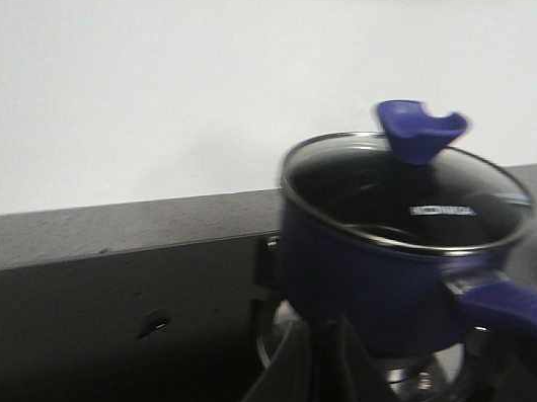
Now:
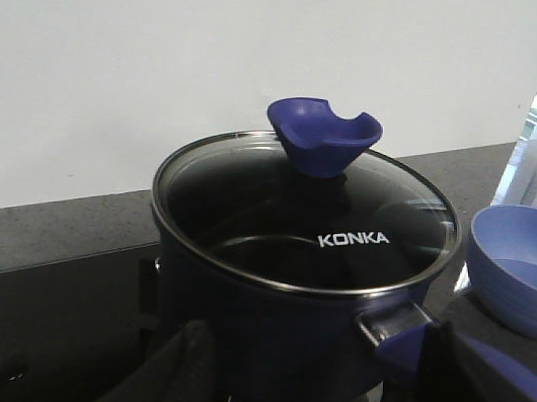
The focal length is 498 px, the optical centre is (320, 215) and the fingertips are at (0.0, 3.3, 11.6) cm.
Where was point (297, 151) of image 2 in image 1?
[398, 140]
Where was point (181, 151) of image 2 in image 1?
[302, 144]
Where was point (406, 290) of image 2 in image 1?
[486, 253]
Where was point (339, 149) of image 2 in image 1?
[433, 138]
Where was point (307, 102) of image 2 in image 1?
[406, 104]
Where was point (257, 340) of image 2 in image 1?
[359, 290]
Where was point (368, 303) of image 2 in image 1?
[453, 261]
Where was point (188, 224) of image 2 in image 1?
[309, 196]
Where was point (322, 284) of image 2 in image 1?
[415, 242]
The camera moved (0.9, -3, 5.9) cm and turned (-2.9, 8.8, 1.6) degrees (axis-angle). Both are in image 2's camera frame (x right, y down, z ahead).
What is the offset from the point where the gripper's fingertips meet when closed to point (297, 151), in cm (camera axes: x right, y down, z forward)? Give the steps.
Same point in image 1: (398, 140)
Lens distortion: small
With the camera's turn undone = (398, 140) rotated by (2.9, -8.8, -1.6) degrees = (319, 114)
Parallax in y = 114 - 151 = -37 px
Pixels from centre = 114 - 215 = -101 px
Depth = (focal length * move down - pixels from centre * move ahead) / parallax = (498 * (-3) - (-101) * 5.9) / (-37) = (-1494 - (-595.9)) / (-37) = -898.1 / (-37) = 24.3 cm
Right of the camera = (x - centre x) * depth / focal length = (297 - 320) * 24.3 / 498 = -1.1 cm
Down from the camera = (y - centre y) * depth / focal length = (151 - 215) * 24.3 / 498 = -3.1 cm
Offset = (right, down, depth) - fingertips = (-1.1, -3.1, 24.3) - (0.0, 3.3, 11.6) = (-1.1, -6.4, 12.7) cm
Would the fingertips close on that exact spot? no
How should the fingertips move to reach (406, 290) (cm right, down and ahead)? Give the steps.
Same point in image 1: (486, 253)
Lens distortion: small
With the camera's turn undone = (486, 253) rotated by (2.9, -8.8, -1.6) degrees = (405, 223)
Parallax in y = 223 - 290 = -67 px
Pixels from centre = 223 - 215 = 8 px
Depth = (focal length * move down - pixels from centre * move ahead) / parallax = (498 * (-3) - 8 * 5.9) / (-67) = (-1494 - 47.2) / (-67) = -1541.2 / (-67) = 23.0 cm
Right of the camera = (x - centre x) * depth / focal length = (406 - 320) * 23.0 / 498 = 4.0 cm
Down from the camera = (y - centre y) * depth / focal length = (290 - 215) * 23.0 / 498 = 3.5 cm
Offset = (right, down, depth) - fingertips = (4.0, 3.5, 23.0) - (0.0, 3.3, 11.6) = (4.0, 0.2, 11.4) cm
Would the fingertips close on that exact spot? no
